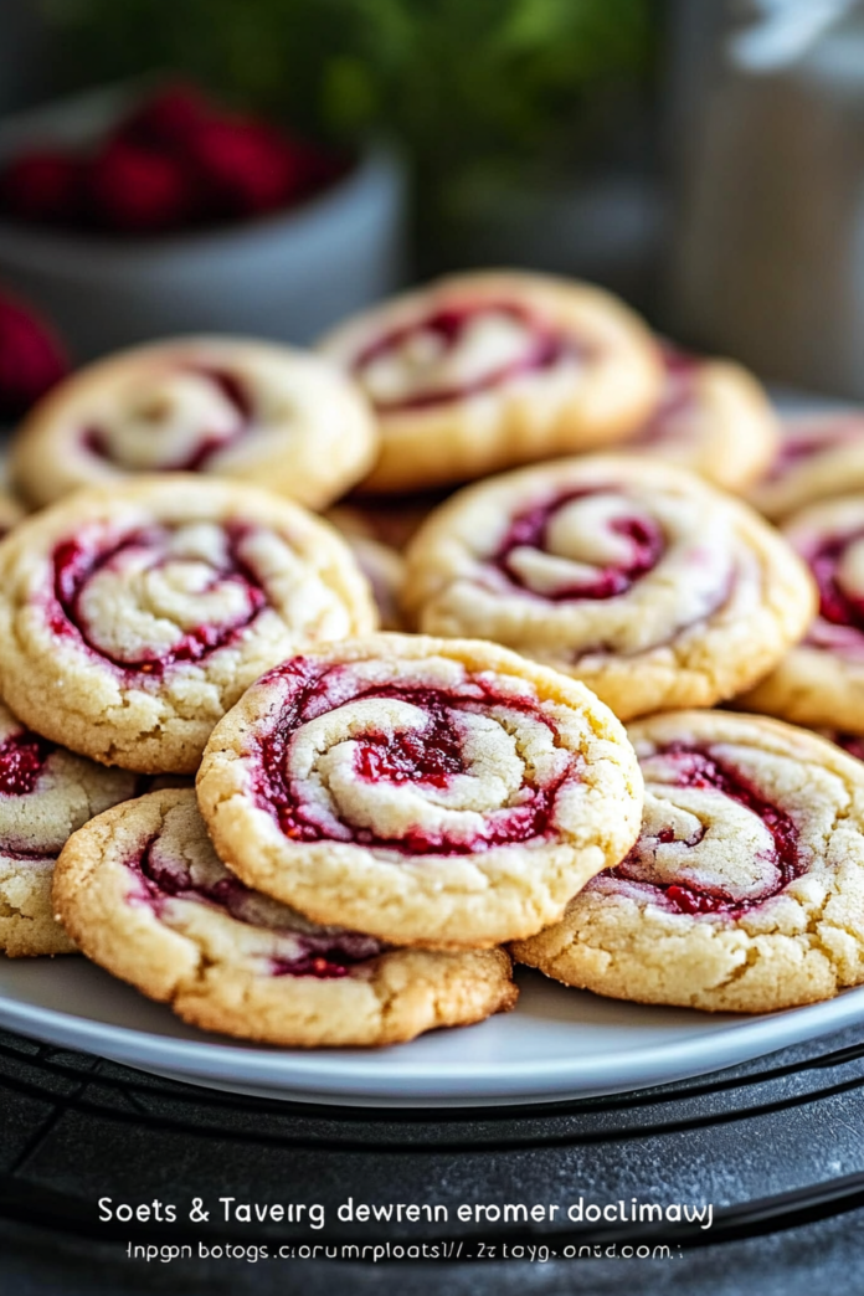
(1) What distance is the round cookie at (248, 942) from the camera at?
(1) 32.8 cm
(2) 22.2 cm
(3) 15.0 cm
Solution: (1)
(2) What's the distance to the surface at (116, 513) from the camera position?
(1) 61.0 cm
(2) 40.4 cm
Solution: (2)
(3) From the camera's viewpoint, is the surface at (675, 659) closer in than the surface at (461, 882)?
(1) Yes
(2) No
Solution: (2)
